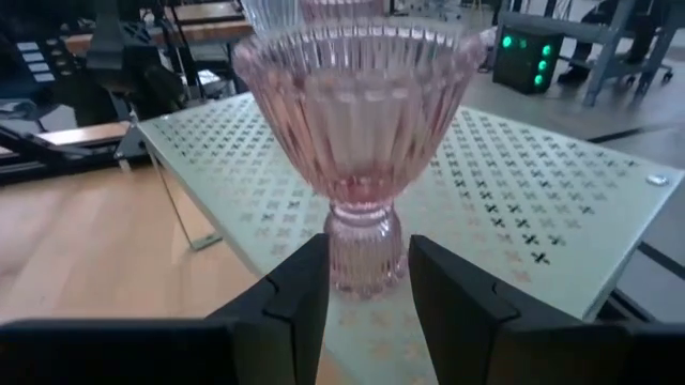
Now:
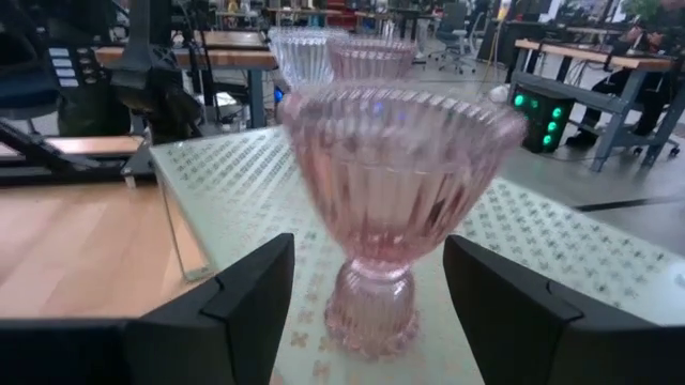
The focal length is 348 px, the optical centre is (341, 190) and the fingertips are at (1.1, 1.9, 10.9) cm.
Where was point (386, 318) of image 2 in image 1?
[374, 259]
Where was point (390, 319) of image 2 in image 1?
[377, 259]
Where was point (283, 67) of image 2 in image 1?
[257, 29]
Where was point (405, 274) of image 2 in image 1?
[388, 212]
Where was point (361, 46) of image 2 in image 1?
out of view
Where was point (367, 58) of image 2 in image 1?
[336, 3]
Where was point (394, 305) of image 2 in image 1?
[381, 245]
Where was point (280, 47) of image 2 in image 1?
[251, 6]
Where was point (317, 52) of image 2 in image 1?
[288, 7]
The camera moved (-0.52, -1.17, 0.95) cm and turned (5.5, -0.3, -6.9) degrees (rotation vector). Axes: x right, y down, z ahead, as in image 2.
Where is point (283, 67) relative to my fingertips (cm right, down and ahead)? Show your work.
Same point in image 1: (257, 29)
Lens distortion: small
Without the rotation = (257, 29) rotated by (-5.5, 0.3, 6.9) degrees = (279, 60)
Disparity in y = 60 - 67 = -7 px, too small to triangulate
Estimated depth ~ 30.2 cm
Right of the camera = (x - centre x) * depth / focal length = (283 - 341) * 30.2 / 348 = -5.0 cm
Down from the camera = (y - centre y) * depth / focal length = (67 - 190) * 30.2 / 348 = -10.7 cm
Offset = (right, down, depth) - fingertips = (-5.0, -10.7, 30.2) - (1.1, 1.9, 10.9) = (-6.1, -12.6, 19.3) cm
If I closed now, would that point be between the fingertips? no
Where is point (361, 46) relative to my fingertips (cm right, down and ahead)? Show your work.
Same point in image 1: out of view, so can't triangulate
Estimated depth ~ 25.5 cm
Right of the camera = (x - centre x) * depth / focal length = (361 - 341) * 25.5 / 348 = 1.5 cm
Down from the camera = (y - centre y) * depth / focal length = (46 - 190) * 25.5 / 348 = -10.6 cm
Offset = (right, down, depth) - fingertips = (1.5, -10.6, 25.5) - (1.1, 1.9, 10.9) = (0.4, -12.5, 14.6) cm
If I closed now, would that point be between the fingertips? no
